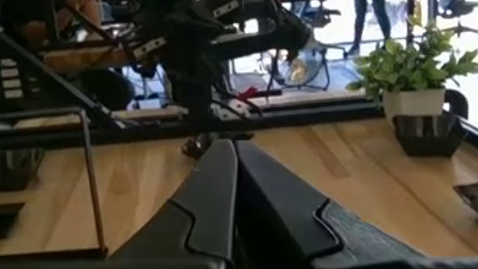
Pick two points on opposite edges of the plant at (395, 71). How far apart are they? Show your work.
Actual span ≈ 16.5 cm
Endpoints: (349, 89), (452, 50)
Span in the image = √((452 − 349)² + (89 − 50)²) = 110 px
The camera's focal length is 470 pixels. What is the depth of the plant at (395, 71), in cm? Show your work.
Distance = focal length × actual span ÷ span in the image = 470 × 16.5 ÷ 110 = 70.5 cm
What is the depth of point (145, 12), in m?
0.649
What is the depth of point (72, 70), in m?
1.764
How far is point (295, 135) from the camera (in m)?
0.733
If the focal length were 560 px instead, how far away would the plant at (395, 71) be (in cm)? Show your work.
Distance = focal length × actual span ÷ span in the image = 560 × 16.5 ÷ 110 = 84.0 cm
